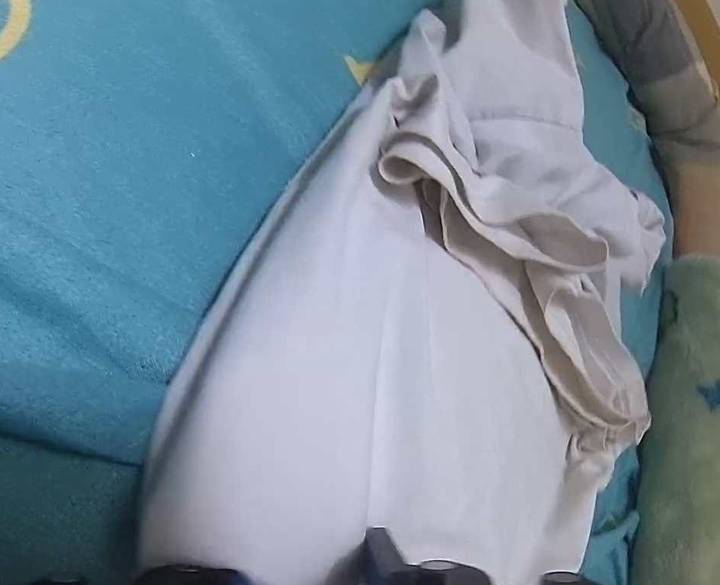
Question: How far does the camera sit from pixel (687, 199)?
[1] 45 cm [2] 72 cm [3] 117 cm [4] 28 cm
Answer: [2]

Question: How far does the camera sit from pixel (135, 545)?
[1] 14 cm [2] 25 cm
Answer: [1]

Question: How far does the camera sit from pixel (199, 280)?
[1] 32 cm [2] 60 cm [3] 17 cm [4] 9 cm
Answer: [3]

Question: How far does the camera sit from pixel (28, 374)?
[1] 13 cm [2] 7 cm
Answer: [1]

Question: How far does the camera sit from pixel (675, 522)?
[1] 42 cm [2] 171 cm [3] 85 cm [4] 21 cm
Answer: [1]

